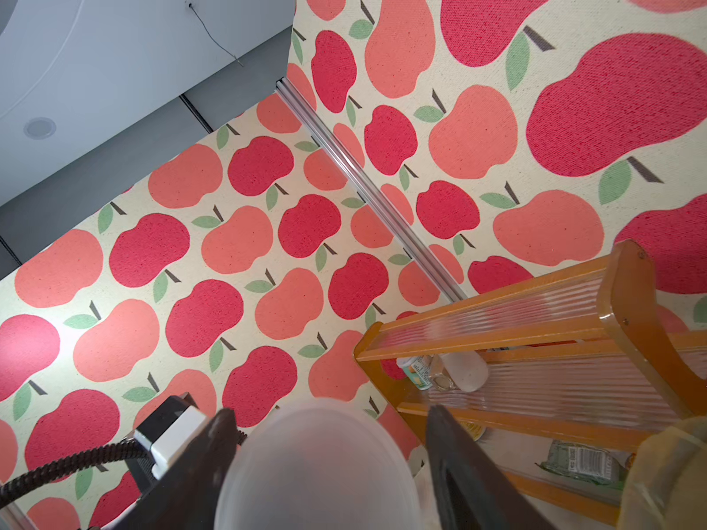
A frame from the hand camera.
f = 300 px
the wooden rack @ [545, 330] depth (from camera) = 312mm
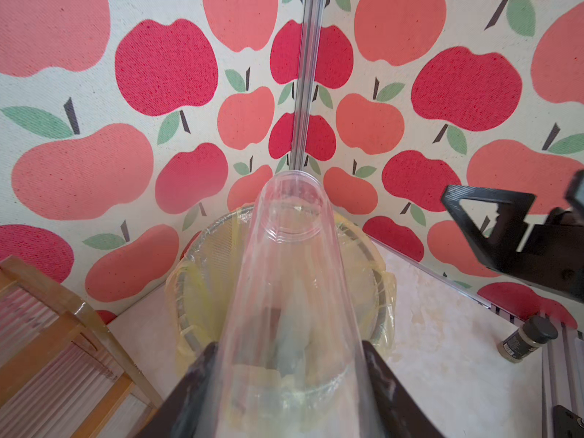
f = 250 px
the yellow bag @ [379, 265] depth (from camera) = 293mm
